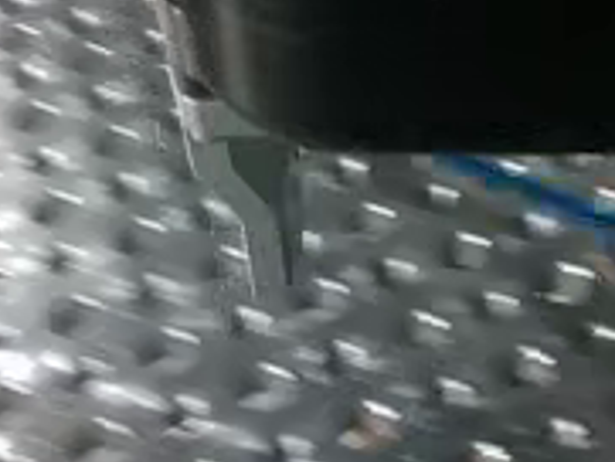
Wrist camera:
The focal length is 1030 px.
Given the spot at pixel (168, 259) and the spot at pixel (477, 450), the farther one from the lens is the spot at pixel (168, 259).
The photo places the spot at pixel (334, 388) at a depth of 18cm.
Along the camera's viewing axis, the spot at pixel (572, 371) is 17cm out.
The distance from the camera to the spot at pixel (287, 385) is 18cm.
